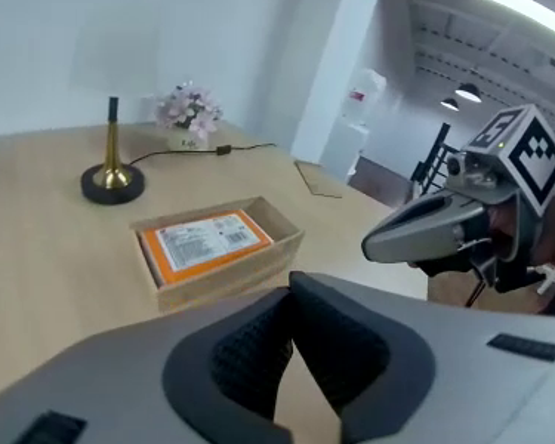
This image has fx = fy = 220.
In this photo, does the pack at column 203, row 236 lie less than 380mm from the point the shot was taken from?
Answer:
Yep
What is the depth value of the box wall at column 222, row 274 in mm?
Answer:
263mm
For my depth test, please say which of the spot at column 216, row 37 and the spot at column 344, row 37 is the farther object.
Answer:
The spot at column 344, row 37
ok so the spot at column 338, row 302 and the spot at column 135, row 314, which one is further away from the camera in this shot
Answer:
The spot at column 135, row 314
